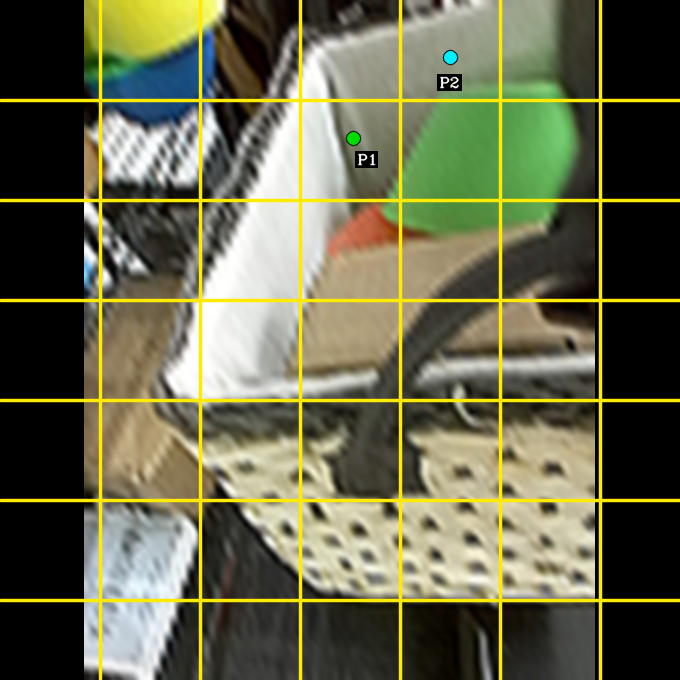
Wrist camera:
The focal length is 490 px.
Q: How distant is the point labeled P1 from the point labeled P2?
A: 10.1 centimeters
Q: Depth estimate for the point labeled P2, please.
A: 40.0 centimeters
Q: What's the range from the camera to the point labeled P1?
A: 44.6 centimeters
